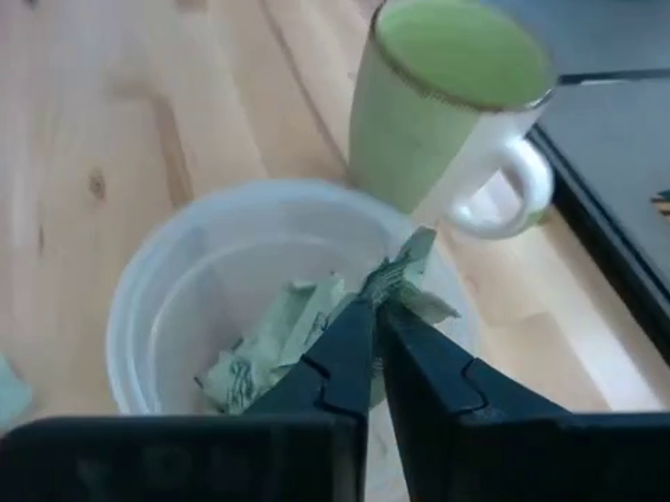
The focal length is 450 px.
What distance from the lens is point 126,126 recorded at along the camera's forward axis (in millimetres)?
273

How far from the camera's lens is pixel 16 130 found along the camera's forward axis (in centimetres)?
25.6

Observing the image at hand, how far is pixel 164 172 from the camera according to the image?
0.260 meters

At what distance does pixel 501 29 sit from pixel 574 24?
107.18 inches

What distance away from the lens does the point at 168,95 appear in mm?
294

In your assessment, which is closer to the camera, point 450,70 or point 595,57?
point 450,70

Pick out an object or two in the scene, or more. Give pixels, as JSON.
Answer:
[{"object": "clear cup", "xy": [157, 301]}]

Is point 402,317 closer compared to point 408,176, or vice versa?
point 402,317

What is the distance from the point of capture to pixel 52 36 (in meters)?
0.304

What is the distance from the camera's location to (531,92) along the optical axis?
0.679ft

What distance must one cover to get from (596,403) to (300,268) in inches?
6.76

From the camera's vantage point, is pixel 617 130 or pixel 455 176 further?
pixel 617 130

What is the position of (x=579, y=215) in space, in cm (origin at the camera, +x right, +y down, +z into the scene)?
(15.8, -2.3, 28.9)

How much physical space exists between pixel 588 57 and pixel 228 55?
2.444 m

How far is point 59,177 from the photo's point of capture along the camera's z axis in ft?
0.802

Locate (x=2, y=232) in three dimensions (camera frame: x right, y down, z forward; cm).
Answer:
(-16.2, -0.9, 22.2)

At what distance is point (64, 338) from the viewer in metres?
0.200

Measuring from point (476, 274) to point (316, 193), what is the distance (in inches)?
5.46
